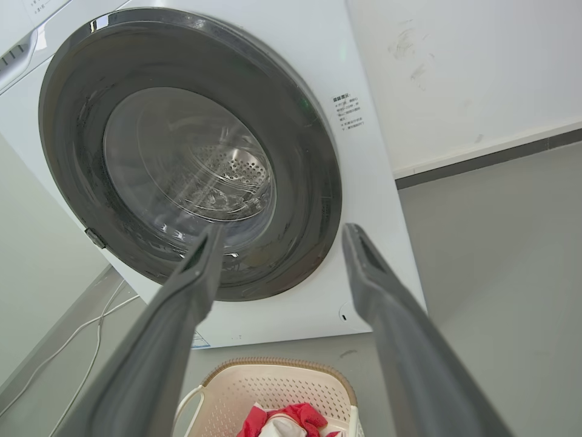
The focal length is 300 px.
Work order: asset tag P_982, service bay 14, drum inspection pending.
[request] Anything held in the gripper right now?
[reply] No, it's empty
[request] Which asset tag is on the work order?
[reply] P_982
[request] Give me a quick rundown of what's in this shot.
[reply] A front-load washing machine with a dark round door stands on a grey floor by a white wall, with a basket of red and white fabric in front and two gripper fingers in the foreground.
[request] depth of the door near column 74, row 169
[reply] approximately 48.3 cm
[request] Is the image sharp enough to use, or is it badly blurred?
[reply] Sharp enough, mostly clear
